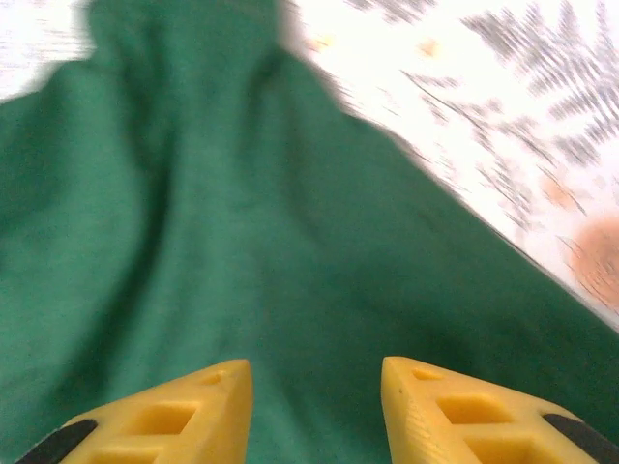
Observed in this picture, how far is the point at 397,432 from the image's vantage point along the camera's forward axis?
80mm

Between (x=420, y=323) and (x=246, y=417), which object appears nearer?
(x=246, y=417)

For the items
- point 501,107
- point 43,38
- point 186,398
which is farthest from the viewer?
point 43,38

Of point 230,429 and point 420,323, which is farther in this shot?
point 420,323

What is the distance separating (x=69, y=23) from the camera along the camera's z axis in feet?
0.793

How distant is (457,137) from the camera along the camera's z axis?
204 mm

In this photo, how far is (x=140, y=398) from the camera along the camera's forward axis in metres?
0.070

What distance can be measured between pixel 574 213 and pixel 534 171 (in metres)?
0.028

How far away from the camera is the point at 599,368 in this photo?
6.05 inches

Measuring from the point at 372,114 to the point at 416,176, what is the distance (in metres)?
0.047

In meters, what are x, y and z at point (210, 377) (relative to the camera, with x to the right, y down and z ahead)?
(-0.022, 0.031, 0.080)

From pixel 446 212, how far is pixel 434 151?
3.9cm

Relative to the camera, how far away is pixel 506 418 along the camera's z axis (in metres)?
0.064

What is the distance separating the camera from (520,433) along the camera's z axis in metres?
0.058

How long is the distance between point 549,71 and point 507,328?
154mm

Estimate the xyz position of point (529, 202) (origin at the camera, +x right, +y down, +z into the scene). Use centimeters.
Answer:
(11.1, -1.5, 19.1)

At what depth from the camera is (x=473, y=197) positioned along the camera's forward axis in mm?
193
